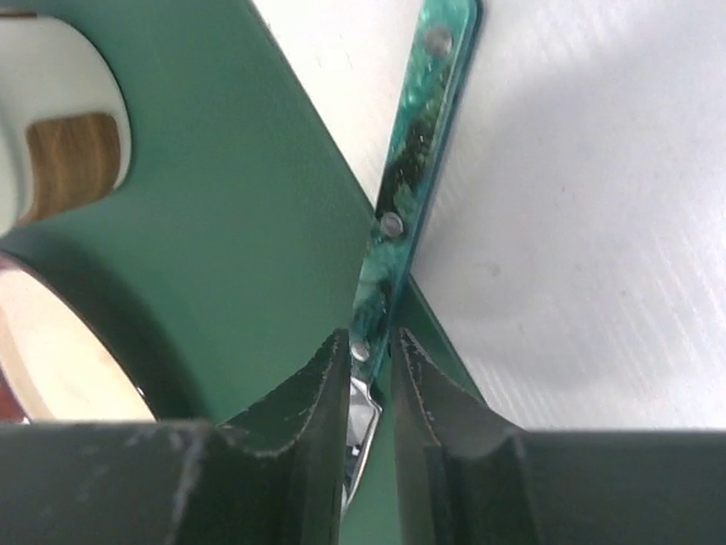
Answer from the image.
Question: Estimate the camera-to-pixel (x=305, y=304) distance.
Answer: Approximately 172 mm.

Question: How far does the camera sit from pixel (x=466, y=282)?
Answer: About 137 mm.

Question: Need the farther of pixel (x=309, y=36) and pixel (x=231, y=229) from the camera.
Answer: Pixel (x=231, y=229) is the more distant one.

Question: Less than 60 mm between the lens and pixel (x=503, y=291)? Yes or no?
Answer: no

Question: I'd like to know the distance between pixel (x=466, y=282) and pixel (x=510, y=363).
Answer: ~27 mm

